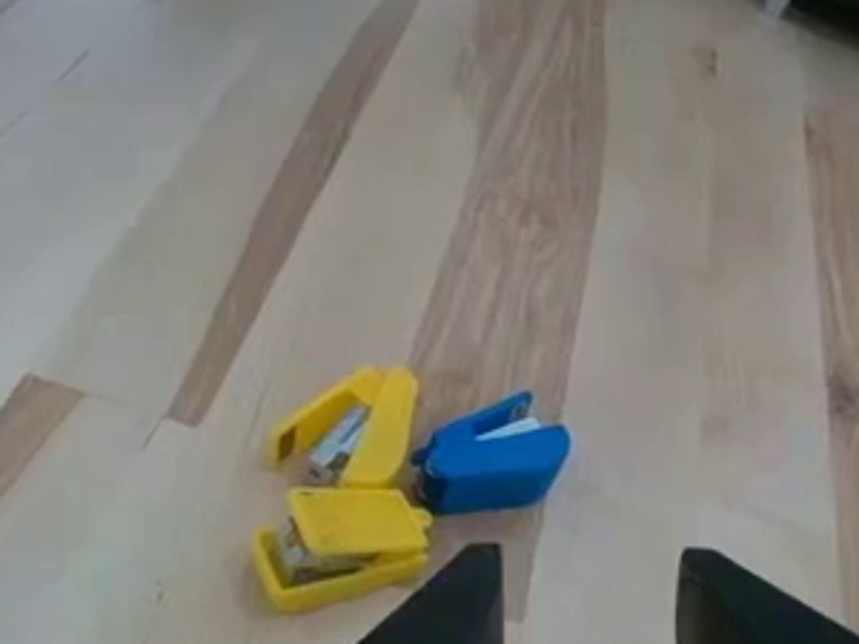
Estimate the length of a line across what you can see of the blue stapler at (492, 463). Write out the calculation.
Real size ≈ 2.5 cm
Edges: (472, 415), (511, 505)
Size in the image = √((511 - 472)² + (505 - 415)²) = 98 px
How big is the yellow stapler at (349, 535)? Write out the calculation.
Real size ≈ 4.1 cm
Edges: (254, 563), (428, 513)
Size in the image = √((428 - 254)² + (563 - 513)²) = 181 px
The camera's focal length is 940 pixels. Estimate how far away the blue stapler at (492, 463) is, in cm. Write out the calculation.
Distance = focal length · real size / size in the image = 940 · 2.5 / 98 = 24.0 cm
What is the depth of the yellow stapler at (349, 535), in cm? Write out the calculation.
Distance = focal length · real size / size in the image = 940 · 4.1 / 181 = 21.3 cm
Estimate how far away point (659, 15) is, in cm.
44.4
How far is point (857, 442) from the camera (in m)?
0.299
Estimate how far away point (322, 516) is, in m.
0.206
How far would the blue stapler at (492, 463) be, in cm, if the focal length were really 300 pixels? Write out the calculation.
Distance = focal length · real size / size in the image = 300 · 2.5 / 98 = 7.7 cm
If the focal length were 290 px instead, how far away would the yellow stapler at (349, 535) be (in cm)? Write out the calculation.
Distance = focal length · real size / size in the image = 290 · 4.1 / 181 = 6.6 cm
